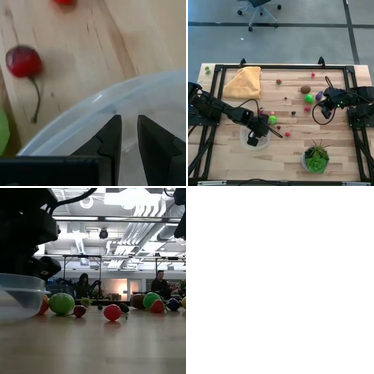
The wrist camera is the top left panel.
> In this photo, does the spot at (x=53, y=69) lie less than 30 centimetres from the point the shot was taken from?
yes
> I'd like the distance from the camera to the spot at (x=5, y=139). Give it in cm. Just the number.
12.1
> Could you work out the distance between the spot at (x=21, y=129) and the red cherry @ (x=24, y=61) in cm? Just the number.
5.0
> In this photo, does the spot at (x=80, y=94) lie less than 8 centimetres from the point the shot was taken from?
no
> What's the z-distance of the red cherry @ (x=24, y=61) from the camera in cm? Just the number.
13.0
> At what distance from the camera does the spot at (x=173, y=100) appear in cm? Just the number.
13.1
> Estimate the distance between the camera and the spot at (x=131, y=124). Give it in cm. Just the number.
13.2
